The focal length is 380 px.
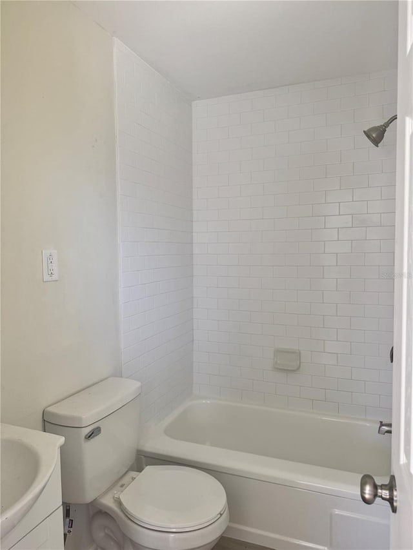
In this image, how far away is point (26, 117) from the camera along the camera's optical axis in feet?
4.49

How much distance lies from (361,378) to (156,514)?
151 centimetres

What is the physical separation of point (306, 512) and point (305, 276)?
1318 mm

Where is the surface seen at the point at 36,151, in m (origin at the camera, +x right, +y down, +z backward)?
(-0.64, -0.46, -1.41)

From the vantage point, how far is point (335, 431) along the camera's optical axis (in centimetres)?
236

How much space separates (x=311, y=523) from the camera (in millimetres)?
1748

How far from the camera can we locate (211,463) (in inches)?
74.0

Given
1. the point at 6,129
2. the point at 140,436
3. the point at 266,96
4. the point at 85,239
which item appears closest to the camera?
the point at 6,129

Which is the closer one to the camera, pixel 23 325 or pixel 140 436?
pixel 23 325

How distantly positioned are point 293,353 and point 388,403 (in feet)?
2.08

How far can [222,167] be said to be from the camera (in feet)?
8.66

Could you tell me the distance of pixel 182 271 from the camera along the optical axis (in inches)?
102

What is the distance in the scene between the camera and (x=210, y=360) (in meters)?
2.74

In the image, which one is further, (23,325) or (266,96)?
(266,96)

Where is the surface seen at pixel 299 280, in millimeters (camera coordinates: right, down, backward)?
(613, 38, -2482)

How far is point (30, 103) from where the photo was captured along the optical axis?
54.6 inches

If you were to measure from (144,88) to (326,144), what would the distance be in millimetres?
1156

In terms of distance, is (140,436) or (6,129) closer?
(6,129)

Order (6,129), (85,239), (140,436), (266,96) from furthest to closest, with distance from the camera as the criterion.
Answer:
(266,96) > (140,436) > (85,239) > (6,129)

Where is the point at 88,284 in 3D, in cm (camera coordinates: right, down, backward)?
(-53, 4, -171)

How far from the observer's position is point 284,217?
8.20ft

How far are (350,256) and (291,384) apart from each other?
93cm

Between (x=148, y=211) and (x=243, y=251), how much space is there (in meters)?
0.76
